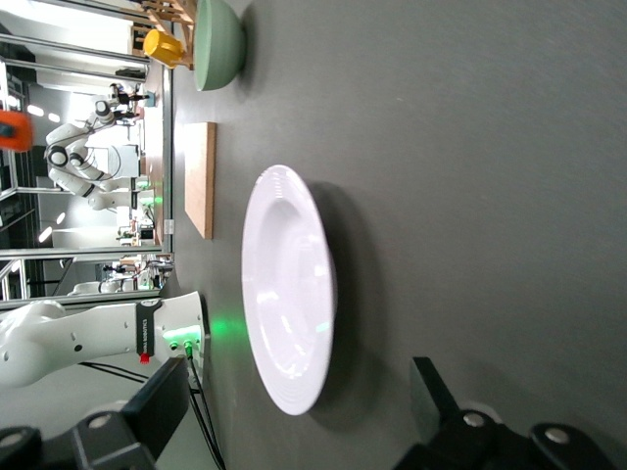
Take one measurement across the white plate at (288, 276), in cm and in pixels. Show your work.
Actual size ≈ 20.5 cm
Opposite edges: (288, 167), (288, 413)
Apparent size = 413 - 167 = 246 px
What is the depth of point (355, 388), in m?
0.29
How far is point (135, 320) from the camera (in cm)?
81.3
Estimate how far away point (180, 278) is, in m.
1.27
